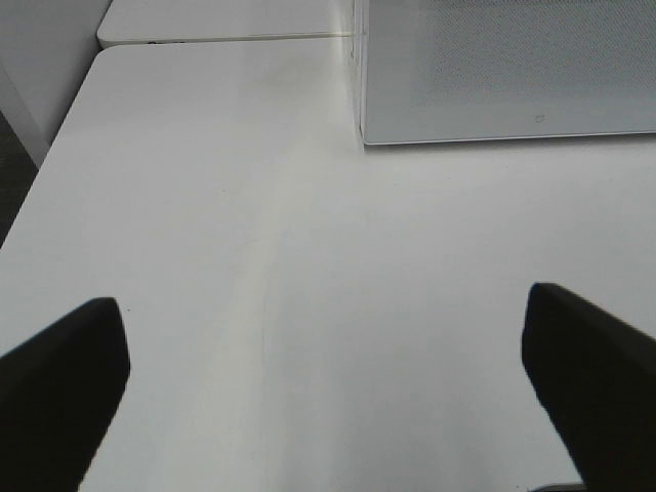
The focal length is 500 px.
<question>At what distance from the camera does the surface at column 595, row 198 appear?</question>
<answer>About 48.4 cm</answer>
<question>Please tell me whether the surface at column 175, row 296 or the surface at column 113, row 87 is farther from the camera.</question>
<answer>The surface at column 113, row 87</answer>
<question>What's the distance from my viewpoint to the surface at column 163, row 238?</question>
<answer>About 47.5 cm</answer>
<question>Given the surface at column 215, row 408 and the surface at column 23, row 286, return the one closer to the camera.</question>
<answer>The surface at column 215, row 408</answer>
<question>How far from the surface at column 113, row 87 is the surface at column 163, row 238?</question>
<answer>About 27.4 cm</answer>
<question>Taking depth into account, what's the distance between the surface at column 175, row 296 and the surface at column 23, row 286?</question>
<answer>About 13.7 cm</answer>
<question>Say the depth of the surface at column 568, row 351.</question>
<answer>About 10.4 cm</answer>
